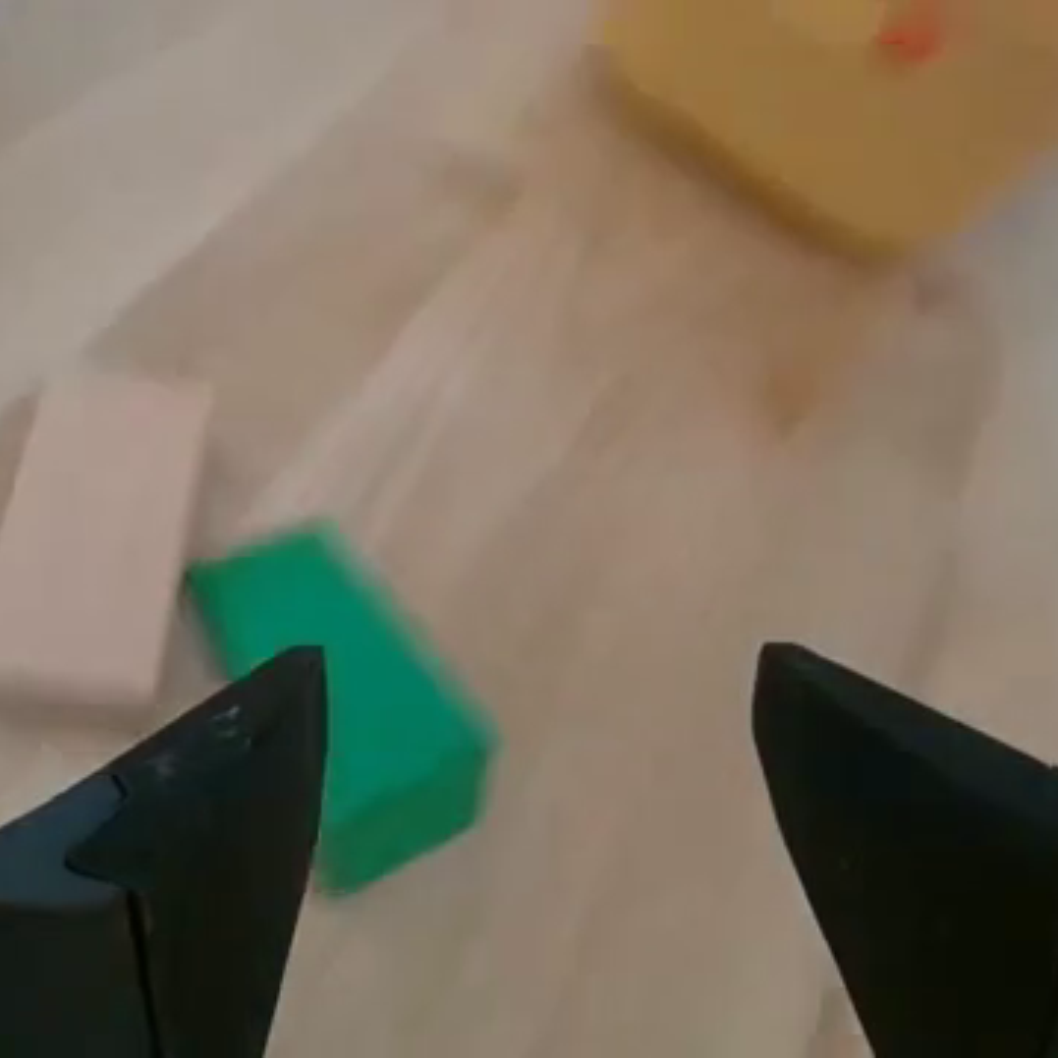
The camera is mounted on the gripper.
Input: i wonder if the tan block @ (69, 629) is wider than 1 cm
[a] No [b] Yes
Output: b
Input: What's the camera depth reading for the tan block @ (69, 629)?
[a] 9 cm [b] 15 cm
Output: b
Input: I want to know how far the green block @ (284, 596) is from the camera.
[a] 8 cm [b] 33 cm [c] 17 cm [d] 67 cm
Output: c
